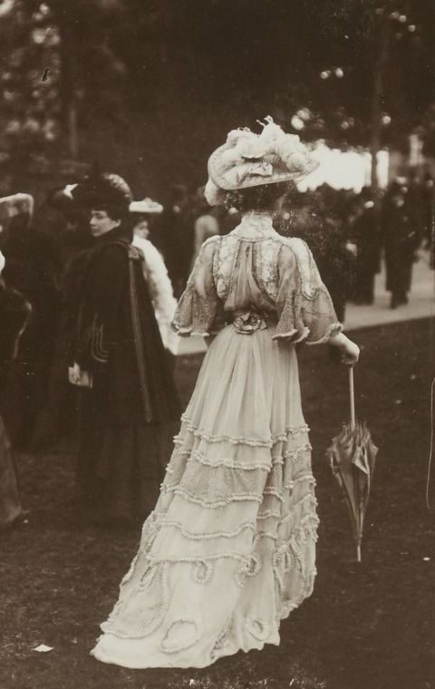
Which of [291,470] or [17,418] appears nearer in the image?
[291,470]

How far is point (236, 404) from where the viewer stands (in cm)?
376

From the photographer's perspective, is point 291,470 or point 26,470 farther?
point 26,470

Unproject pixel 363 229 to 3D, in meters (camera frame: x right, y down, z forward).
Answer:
(0.78, -0.61, 4.82)

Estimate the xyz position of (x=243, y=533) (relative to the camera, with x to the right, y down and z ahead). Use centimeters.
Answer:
(11, 78, 371)

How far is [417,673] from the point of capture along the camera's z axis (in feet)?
12.1

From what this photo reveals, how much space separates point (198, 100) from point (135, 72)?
35 centimetres

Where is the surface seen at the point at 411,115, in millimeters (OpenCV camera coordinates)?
(983, -1157, 4574)

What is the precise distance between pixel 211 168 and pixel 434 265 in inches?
73.5

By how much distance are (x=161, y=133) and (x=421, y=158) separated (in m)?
1.38

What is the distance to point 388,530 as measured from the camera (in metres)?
4.70

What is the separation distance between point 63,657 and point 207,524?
2.66 ft

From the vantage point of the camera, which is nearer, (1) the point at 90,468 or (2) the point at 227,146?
(2) the point at 227,146

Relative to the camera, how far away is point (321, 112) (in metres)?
4.54

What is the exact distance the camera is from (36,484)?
16.2ft

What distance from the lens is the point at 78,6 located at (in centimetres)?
458

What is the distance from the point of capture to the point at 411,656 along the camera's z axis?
3.81 m

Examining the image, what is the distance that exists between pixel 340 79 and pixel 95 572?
2715 millimetres

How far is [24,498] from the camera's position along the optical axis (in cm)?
490

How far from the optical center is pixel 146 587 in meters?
3.78

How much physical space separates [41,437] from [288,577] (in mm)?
1663
